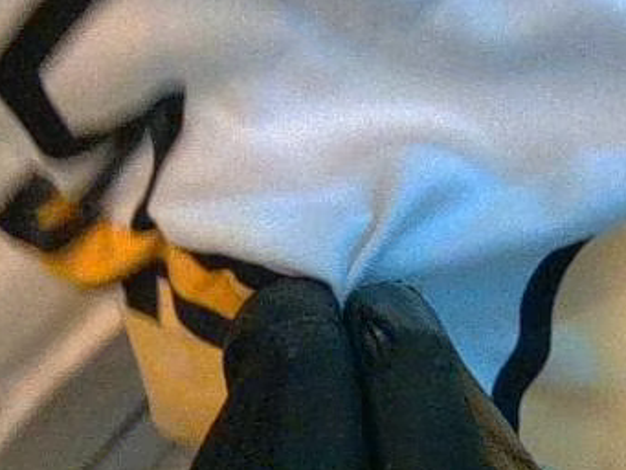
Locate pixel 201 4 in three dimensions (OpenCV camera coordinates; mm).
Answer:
(-13, -27, 89)

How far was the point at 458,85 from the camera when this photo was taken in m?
0.096

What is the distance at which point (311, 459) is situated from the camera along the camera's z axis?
63 mm

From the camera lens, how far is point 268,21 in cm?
9.0

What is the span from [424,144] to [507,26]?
0.017 metres

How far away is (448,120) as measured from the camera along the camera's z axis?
96mm

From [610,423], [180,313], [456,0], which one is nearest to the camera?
[456,0]

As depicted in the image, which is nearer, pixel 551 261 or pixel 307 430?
pixel 307 430

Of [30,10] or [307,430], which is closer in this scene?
[307,430]

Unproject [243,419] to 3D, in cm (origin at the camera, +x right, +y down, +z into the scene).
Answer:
(-0.6, 1.7, 6.9)

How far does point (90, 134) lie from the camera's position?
0.351ft

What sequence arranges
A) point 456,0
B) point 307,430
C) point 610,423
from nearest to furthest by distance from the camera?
point 307,430, point 456,0, point 610,423

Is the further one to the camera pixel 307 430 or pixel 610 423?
pixel 610 423

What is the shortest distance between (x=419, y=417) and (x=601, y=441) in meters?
0.086

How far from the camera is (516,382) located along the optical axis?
130 millimetres

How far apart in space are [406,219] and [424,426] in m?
0.037

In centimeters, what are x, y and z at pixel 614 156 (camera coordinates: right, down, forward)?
(3.9, -1.0, 9.9)

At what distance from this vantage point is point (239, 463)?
0.064 meters

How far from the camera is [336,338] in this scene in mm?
81

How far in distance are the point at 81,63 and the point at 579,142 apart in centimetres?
6.6

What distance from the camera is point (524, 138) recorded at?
0.323ft

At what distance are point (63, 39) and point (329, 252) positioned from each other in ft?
0.145
